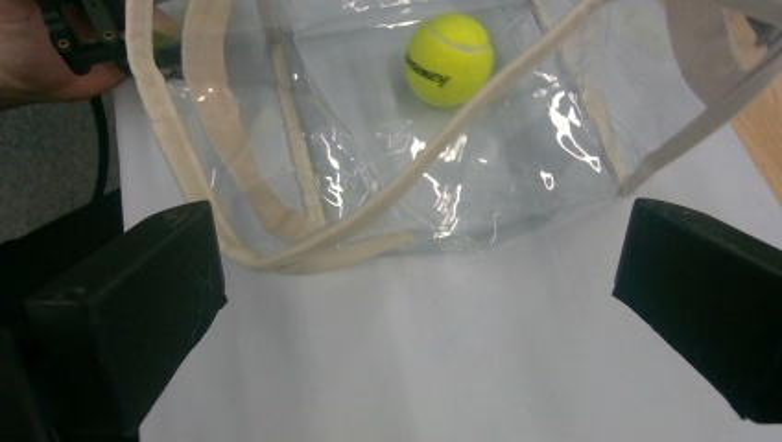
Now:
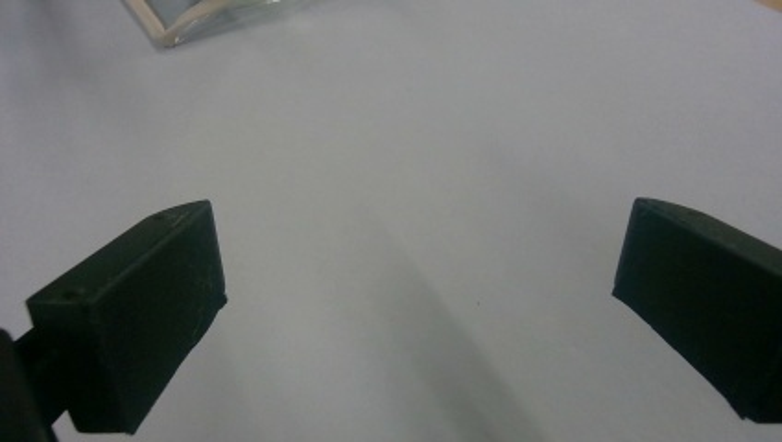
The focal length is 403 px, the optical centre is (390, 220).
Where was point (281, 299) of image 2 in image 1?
out of view
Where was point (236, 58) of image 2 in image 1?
[385, 301]
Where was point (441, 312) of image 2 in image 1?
out of view
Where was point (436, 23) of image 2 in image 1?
[575, 321]
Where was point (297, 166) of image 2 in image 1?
out of view
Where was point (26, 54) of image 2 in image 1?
hidden
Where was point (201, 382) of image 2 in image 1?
out of view
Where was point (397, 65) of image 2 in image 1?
[523, 371]
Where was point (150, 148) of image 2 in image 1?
[298, 395]
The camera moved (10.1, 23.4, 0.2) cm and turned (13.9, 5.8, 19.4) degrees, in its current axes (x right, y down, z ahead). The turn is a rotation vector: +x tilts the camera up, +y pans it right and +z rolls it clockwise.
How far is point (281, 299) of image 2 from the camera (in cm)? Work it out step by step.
Match in image 1: out of view, so can't triangulate
Depth by eye ≈ 17.3 cm
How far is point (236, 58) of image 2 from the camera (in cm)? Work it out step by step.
Match in image 1: (385, 301)
Lens distortion: small
With the camera's turn undone = (385, 301) rotated by (-13.9, -5.8, -19.4) degrees = (390, 413)
Disparity in y = 413 - 58 = 355 px
Pixels from centre = 413 - 220 = 193 px
Depth = (focal length · move down - pixels from centre · move ahead) / disparity = (403 · 23.4 - 193 · 0.2) / 355 = (9430.2 - 38.6) / 355 = 9391.6 / 355 = 26.5 cm
